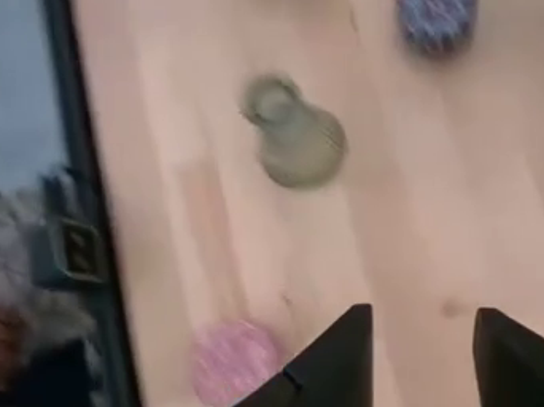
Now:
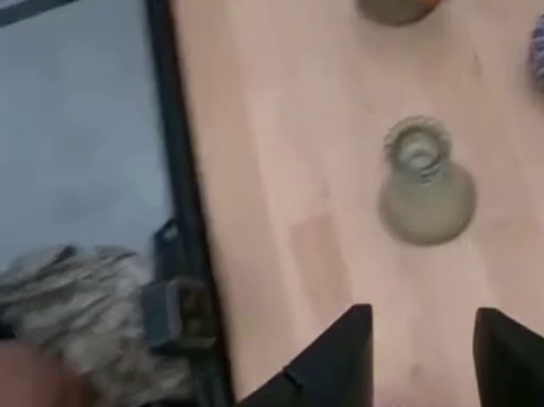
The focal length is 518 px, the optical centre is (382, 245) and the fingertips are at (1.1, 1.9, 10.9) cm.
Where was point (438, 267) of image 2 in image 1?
[309, 209]
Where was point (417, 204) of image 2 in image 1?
[285, 151]
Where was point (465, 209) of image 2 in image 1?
[334, 156]
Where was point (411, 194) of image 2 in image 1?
[277, 142]
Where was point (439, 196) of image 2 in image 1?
[305, 144]
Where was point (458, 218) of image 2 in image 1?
[327, 165]
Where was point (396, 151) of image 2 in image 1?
[253, 102]
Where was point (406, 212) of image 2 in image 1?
[277, 158]
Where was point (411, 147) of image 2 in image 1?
[266, 98]
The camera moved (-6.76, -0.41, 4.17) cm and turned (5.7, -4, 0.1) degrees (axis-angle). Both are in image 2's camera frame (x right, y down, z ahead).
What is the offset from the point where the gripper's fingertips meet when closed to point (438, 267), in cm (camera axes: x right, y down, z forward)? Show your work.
Same point in image 1: (309, 209)
Lens distortion: small
Without the rotation = (309, 209) rotated by (-5.7, 4, -0.1) degrees = (346, 261)
Parallax in x = 346 - 438 = -92 px
Pixels from centre = 346 - 382 = -36 px
Depth = (focal length * move right - pixels from centre * move ahead) / parallax = (518 * (-6.76) - (-36) * 4.17) / (-92) = (-3501.68 - (-150.12)) / (-92) = -3351.56 / (-92) = 36.4 cm
Right of the camera = (x - centre x) * depth / focal length = (438 - 382) * 36.4 / 518 = 3.9 cm
Down from the camera = (y - centre y) * depth / focal length = (267 - 245) * 36.4 / 518 = 1.5 cm
From the fingertips = (right, down, depth) - fingertips = (3.9, 1.5, 36.4) - (1.1, 1.9, 10.9) = (2.8, -0.4, 25.5) cm
Would the fingertips close on that exact spot? no
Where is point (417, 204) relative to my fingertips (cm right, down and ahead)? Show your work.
Same point in image 1: (285, 151)
Lens distortion: small
Without the rotation = (285, 151) rotated by (-5.7, 4, -0.1) degrees = (323, 204)
Parallax in x = 323 - 417 = -94 px
Pixels from centre = 323 - 382 = -59 px
Depth = (focal length * move right - pixels from centre * move ahead) / parallax = (518 * (-6.76) - (-59) * 4.17) / (-94) = (-3501.68 - (-246.03)) / (-94) = -3255.65 / (-94) = 34.6 cm
Right of the camera = (x - centre x) * depth / focal length = (417 - 382) * 34.6 / 518 = 2.3 cm
Down from the camera = (y - centre y) * depth / focal length = (204 - 245) * 34.6 / 518 = -2.7 cm
From the fingertips = (right, down, depth) - fingertips = (2.3, -2.7, 34.6) - (1.1, 1.9, 10.9) = (1.2, -4.6, 23.7) cm
Would the fingertips close on that exact spot? no
